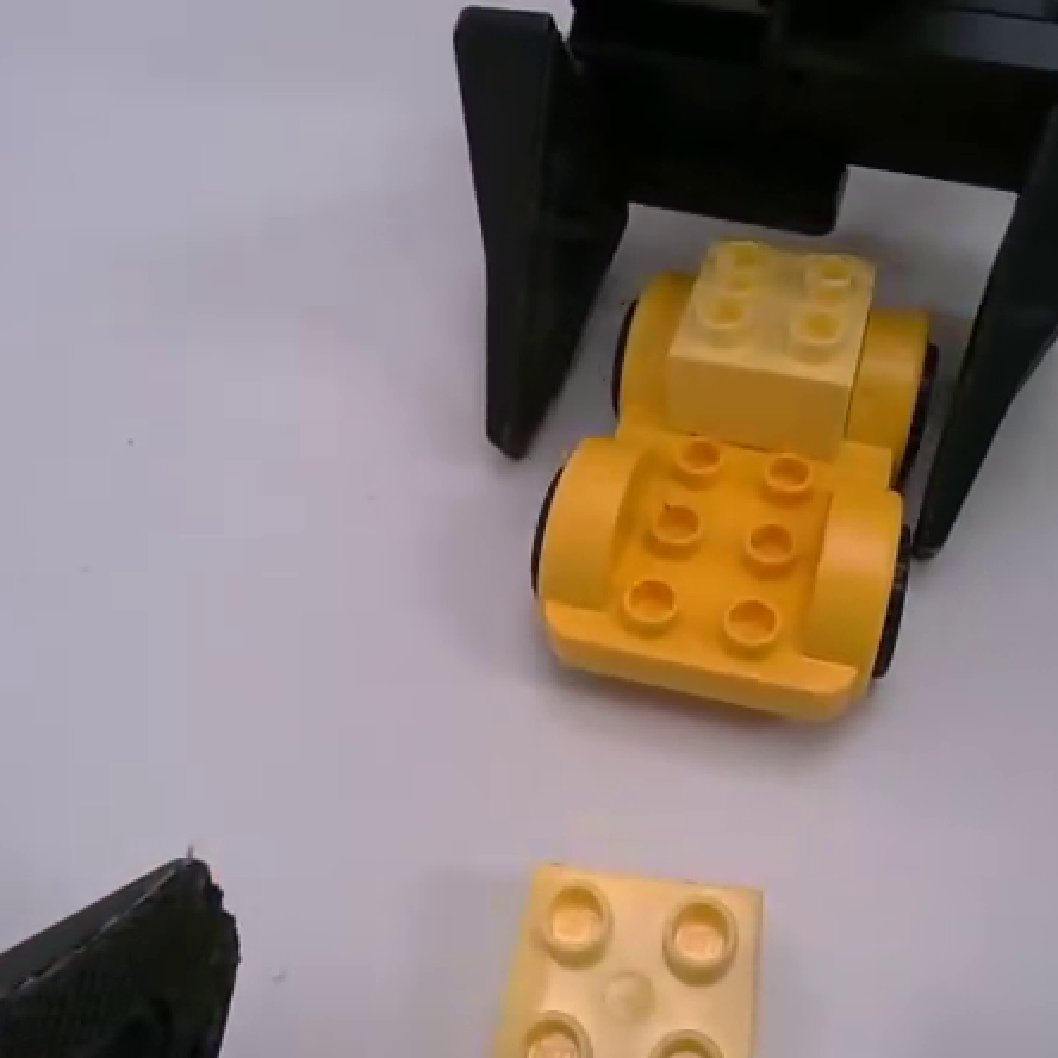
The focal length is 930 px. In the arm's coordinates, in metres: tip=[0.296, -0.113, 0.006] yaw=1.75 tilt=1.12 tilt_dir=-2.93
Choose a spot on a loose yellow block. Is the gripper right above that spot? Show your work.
Loose yellow block: pixel (625, 1013)
Going straight down, the gripper lands at: (683, 989)
Gap right in the picture: about -0.008 m
Gap up in the picture: about -0.003 m
Picture right, in the arm's axes = (cos(yaw), sin(yaw)) = (cos(1.75), sin(1.75)) = (-0.178, 0.984)
Picture up, in the arm's axes = (-sin(yaw), cos(yaw)) = (-0.984, -0.178)
Move = gap right * picture right + gap up * picture up = -0.008 * (-0.178, 0.984) + (-0.003) * (-0.984, -0.178) = (0.004, -0.007) m
Target = tip + move = (0.296, -0.113) + (0.004, -0.007) = (0.300, -0.120) m
Distance to move = sqrt(0.004^2 + (-0.007)^2) = 0.008 m
Lined up (within 0.02 m)? 0.008 < 0.02, so yes
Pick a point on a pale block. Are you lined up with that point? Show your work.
Pale block: pixel (768, 358)
Going straight down, the gripper lands at: (683, 989)
Gap right in the picture: about 0.017 m
Gap up in the picture: about 0.098 m
Picture right, in the arm's axes = (cos(yaw), sin(yaw)) = (cos(1.75), sin(1.75)) = (-0.178, 0.984)
Picture up, in the arm's axes = (-sin(yaw), cos(yaw)) = (-0.984, -0.178)
Move = gap right * picture right + gap up * picture up = 0.017 * (-0.178, 0.984) + 0.098 * (-0.984, -0.178) = (-0.099, -0.001) m
Target = tip + move = (0.296, -0.113) + (-0.099, -0.001) = (0.197, -0.114) m
Distance to move = sqrt((-0.099)^2 + (-0.001)^2) = 0.099 m
Lined up (within 0.02 m)? 0.099 >= 0.02, so no
